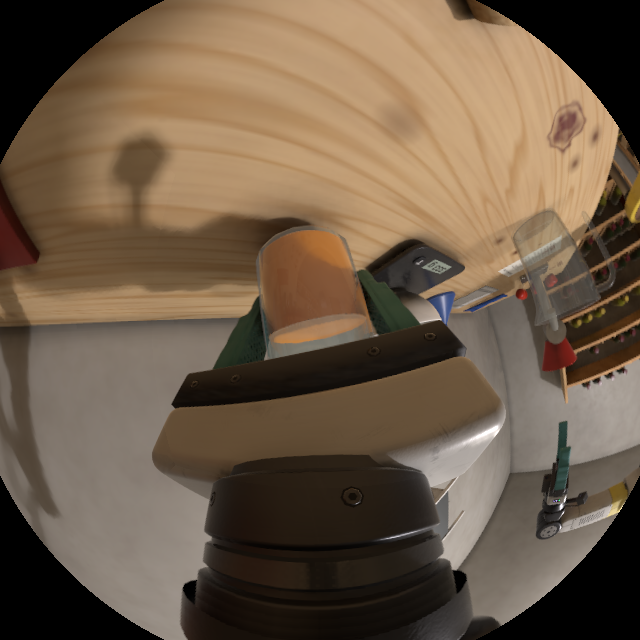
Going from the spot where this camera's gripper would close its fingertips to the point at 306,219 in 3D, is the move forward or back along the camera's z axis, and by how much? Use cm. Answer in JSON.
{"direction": "back", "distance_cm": 2.0}

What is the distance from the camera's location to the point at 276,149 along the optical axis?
0.312 ft

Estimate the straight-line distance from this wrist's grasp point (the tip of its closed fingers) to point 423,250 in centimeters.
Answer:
13.7

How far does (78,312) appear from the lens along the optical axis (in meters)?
0.166

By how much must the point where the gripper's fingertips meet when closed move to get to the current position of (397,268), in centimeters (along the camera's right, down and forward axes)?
(10.2, -4.2, 6.6)

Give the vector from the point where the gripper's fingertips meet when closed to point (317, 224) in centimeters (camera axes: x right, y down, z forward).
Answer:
(0.3, -6.0, -1.1)

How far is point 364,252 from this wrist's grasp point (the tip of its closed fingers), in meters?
0.094

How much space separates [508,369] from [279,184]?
1898 millimetres

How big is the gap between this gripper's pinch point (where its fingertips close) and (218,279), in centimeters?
11.8

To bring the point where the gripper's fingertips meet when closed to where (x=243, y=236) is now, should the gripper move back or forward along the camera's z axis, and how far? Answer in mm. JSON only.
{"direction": "back", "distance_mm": 19}

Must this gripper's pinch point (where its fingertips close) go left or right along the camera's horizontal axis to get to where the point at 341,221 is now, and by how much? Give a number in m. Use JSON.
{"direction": "right", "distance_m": 0.024}

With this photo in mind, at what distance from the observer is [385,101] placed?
0.069m

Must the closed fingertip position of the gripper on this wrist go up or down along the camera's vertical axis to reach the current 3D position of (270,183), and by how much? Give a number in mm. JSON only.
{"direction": "up", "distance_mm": 68}

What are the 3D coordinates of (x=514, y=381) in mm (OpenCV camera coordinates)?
(1511, 478, 1130)

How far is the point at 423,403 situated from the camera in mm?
46

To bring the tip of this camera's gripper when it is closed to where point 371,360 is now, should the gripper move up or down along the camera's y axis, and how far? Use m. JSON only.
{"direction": "down", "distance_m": 0.035}

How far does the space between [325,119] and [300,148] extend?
0.024 metres

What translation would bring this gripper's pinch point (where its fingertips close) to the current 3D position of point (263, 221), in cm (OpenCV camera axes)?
(-4.0, -5.6, -3.0)

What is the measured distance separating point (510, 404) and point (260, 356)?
6.427 feet

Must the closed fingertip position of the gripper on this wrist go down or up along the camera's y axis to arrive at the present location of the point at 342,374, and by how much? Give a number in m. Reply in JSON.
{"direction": "down", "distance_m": 0.039}
